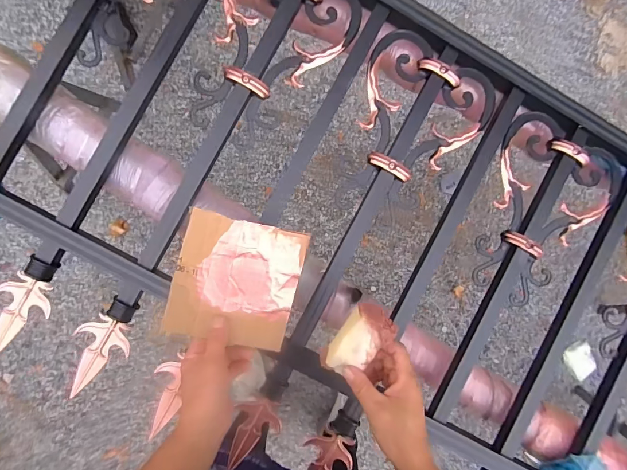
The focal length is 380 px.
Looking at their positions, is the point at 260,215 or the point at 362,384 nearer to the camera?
the point at 362,384

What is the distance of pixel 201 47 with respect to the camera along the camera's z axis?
1234mm

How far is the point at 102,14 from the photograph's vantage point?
1.950ft

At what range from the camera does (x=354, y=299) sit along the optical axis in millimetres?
660

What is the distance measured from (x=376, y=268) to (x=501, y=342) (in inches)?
20.55

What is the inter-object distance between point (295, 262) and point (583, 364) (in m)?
1.376

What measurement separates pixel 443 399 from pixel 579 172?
464mm

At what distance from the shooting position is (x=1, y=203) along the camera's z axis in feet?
1.828

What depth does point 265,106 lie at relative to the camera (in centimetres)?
124.4

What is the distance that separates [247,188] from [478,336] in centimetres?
82.5

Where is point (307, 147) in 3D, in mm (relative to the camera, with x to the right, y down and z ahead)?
(-21, -292, 1264)

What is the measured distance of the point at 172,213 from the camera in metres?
0.589

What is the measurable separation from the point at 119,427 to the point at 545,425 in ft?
3.730

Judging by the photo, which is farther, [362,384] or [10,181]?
[10,181]

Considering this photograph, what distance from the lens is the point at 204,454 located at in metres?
0.397

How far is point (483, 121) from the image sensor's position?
653 mm

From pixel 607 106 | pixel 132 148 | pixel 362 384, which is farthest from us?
pixel 607 106

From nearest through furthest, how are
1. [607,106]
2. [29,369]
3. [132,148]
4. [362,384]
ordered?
[362,384] → [132,148] → [29,369] → [607,106]

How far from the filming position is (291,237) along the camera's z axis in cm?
49.8

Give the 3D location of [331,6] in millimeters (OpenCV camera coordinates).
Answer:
(30, -386, 642)

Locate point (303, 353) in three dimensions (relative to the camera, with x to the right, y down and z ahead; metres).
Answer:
(-0.017, 0.190, 0.610)

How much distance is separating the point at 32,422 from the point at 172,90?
1070 mm

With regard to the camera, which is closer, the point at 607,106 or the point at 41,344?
the point at 41,344
